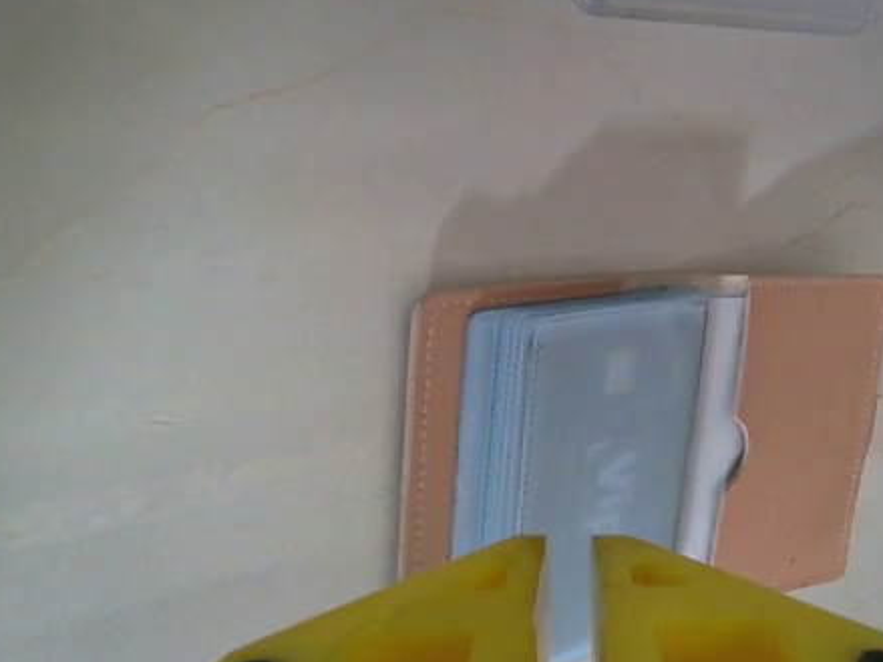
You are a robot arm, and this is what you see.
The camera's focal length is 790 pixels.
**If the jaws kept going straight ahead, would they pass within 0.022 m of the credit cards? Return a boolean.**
False

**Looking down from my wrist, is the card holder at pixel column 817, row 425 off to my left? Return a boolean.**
False

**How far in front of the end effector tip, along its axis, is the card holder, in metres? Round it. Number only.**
0.13

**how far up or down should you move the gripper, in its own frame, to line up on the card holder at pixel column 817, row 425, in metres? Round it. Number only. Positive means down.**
0.07

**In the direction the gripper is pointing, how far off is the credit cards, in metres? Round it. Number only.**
0.09

